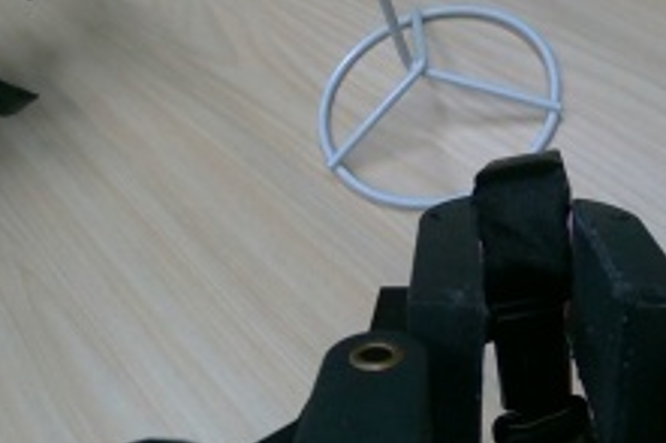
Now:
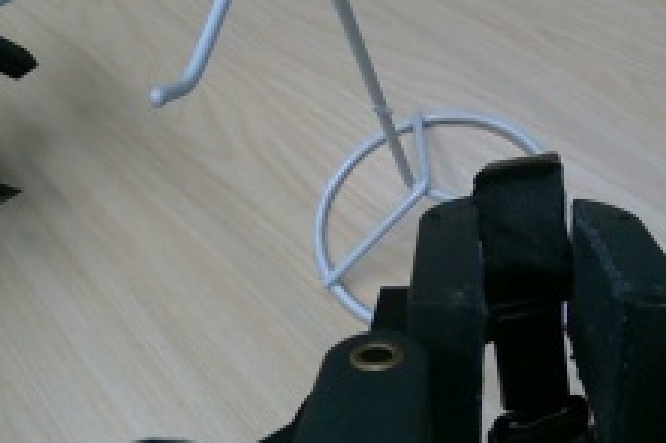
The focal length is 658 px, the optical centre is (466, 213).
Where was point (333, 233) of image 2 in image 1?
[335, 122]
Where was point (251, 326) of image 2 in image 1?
[260, 210]
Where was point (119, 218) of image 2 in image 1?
[131, 123]
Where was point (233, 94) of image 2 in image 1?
[237, 6]
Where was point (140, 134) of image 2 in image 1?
[148, 47]
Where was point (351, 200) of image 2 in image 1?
[352, 92]
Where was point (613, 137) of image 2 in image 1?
[607, 21]
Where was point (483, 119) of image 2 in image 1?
[480, 10]
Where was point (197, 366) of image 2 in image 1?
[209, 247]
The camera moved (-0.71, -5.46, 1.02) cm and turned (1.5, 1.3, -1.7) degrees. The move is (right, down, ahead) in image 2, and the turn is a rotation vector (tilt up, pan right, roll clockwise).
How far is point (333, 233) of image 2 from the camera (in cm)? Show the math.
In image 1: (335, 122)
Lens distortion: small
With the camera's turn undone = (335, 122) rotated by (-1.5, -1.3, 1.7) degrees = (322, 135)
Shift in y = 135 - 233 = -98 px
Pixels from centre = 135 - 213 = -78 px
Depth = (focal length * move down - pixels from centre * move ahead) / shift = (658 * (-5.46) - (-78) * 1.02) / (-98) = (-3592.68 - (-79.56)) / (-98) = -3513.12 / (-98) = 35.8 cm
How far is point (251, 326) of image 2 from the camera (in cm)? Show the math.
In image 1: (260, 210)
Lens distortion: small
With the camera's turn undone = (260, 210) rotated by (-1.5, -1.3, 1.7) degrees = (243, 221)
Shift in y = 221 - 326 = -105 px
Pixels from centre = 221 - 213 = 8 px
Depth = (focal length * move down - pixels from centre * move ahead) / shift = (658 * (-5.46) - 8 * 1.02) / (-105) = (-3592.68 - 8.16) / (-105) = -3600.84 / (-105) = 34.3 cm
